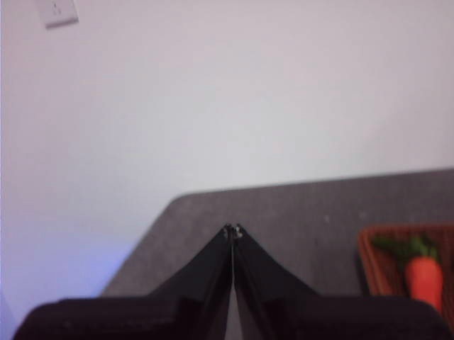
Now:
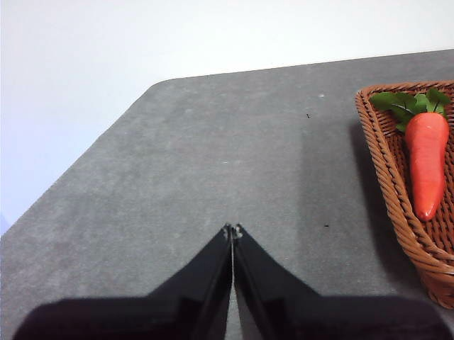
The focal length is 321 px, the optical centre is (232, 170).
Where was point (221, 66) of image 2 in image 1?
[234, 183]
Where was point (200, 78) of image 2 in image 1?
[215, 193]
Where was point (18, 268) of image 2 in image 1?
out of view
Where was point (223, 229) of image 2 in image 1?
on the gripper
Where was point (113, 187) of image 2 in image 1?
hidden
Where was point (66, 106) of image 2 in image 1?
[91, 217]
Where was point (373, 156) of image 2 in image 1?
hidden
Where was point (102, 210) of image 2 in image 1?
out of view
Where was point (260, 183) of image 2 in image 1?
hidden
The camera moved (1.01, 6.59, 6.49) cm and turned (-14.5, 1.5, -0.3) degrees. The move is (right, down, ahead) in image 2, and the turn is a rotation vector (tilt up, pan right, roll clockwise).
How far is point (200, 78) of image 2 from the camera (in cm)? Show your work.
Same point in image 1: (215, 193)
Lens distortion: small
With the camera's turn undone = (215, 193) rotated by (14.5, -1.5, 0.3) degrees = (206, 111)
Parallax in y = 111 - 78 = 33 px
Pixels from centre = 111 - 170 = -59 px
Depth = (focal length × move down - pixels from centre × move ahead) / parallax = (321 × 6.59 - (-59) × 6.49) / 33 = (2115.39 - (-382.91)) / 33 = 2498.3 / 33 = 75.7 cm
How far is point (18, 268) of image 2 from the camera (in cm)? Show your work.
Same point in image 1: out of view, so can't triangulate
Depth ≈ 30.6 cm
